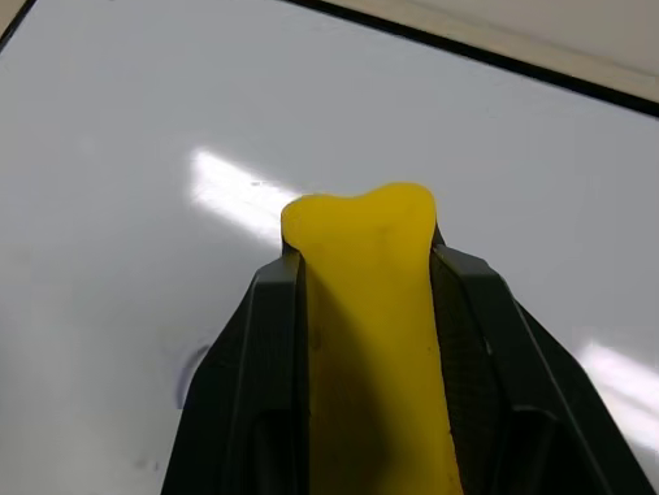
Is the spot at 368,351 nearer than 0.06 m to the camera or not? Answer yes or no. no
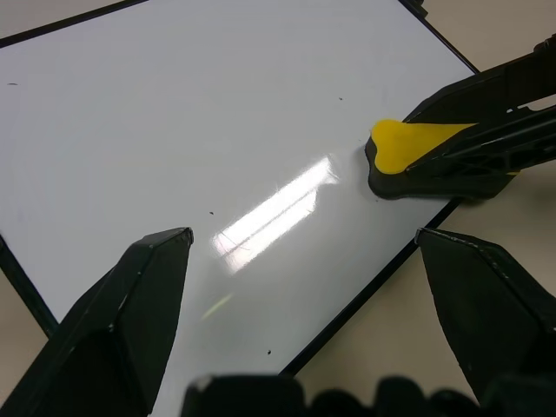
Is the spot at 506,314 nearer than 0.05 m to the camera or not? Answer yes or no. no
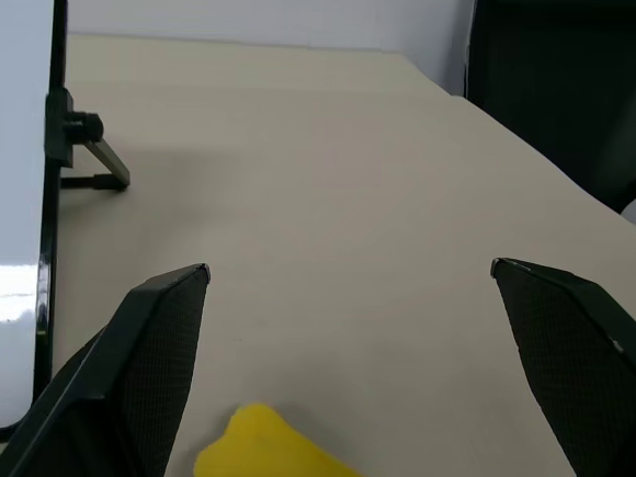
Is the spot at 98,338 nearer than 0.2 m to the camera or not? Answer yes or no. yes
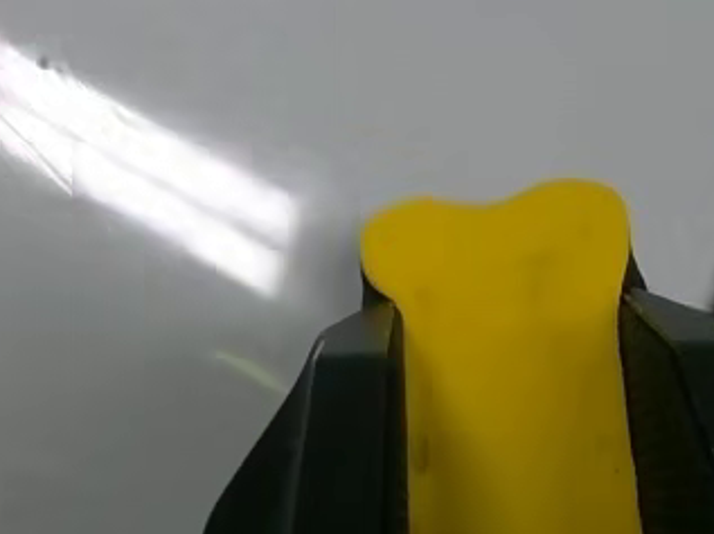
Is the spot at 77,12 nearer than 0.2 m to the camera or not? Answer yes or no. yes
